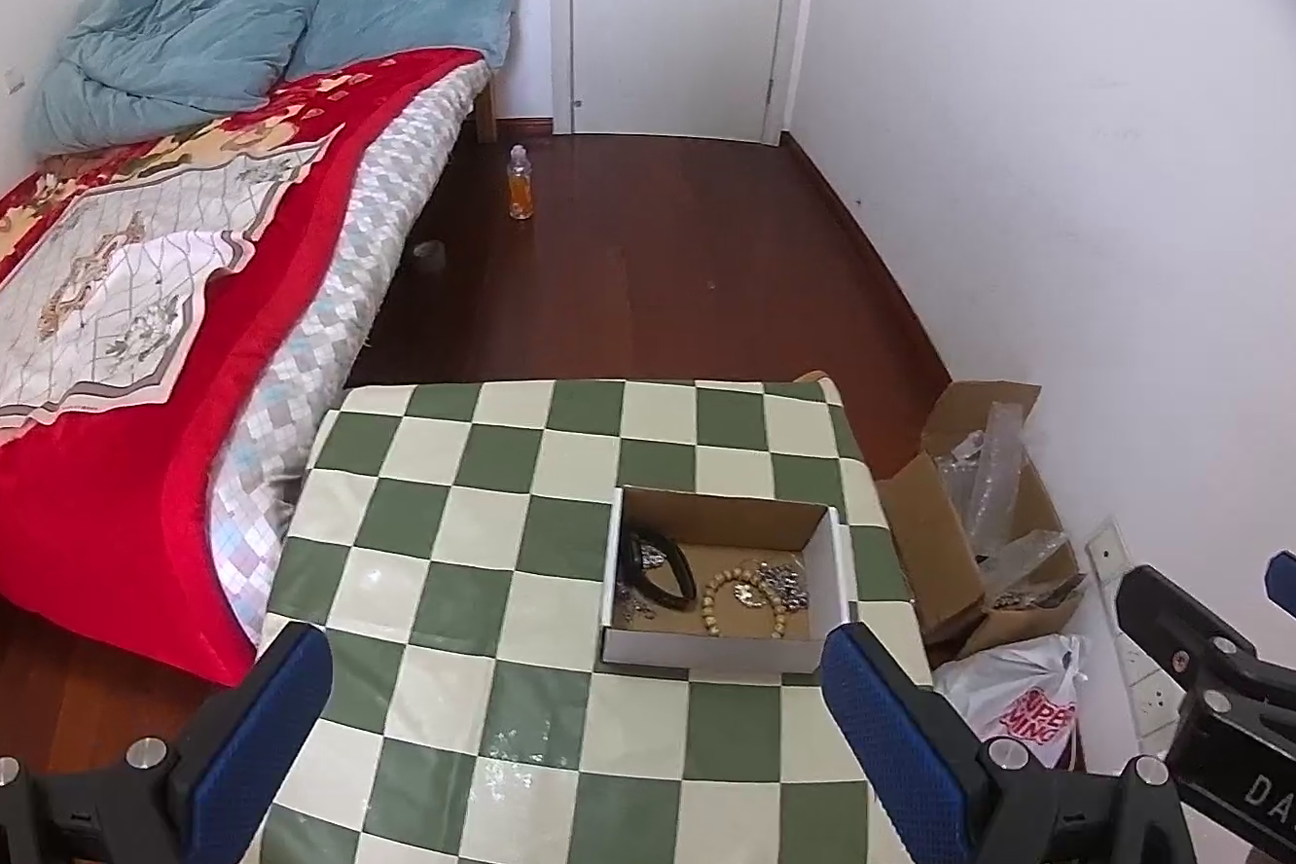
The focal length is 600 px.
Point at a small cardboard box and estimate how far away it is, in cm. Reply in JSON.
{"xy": [722, 531], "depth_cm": 48.3}
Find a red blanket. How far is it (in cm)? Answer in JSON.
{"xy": [79, 514], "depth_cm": 47.0}
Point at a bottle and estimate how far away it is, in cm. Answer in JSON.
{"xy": [522, 202], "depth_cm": 164.4}
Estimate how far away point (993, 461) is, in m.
0.849
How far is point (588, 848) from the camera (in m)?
0.346
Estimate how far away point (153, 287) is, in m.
0.718
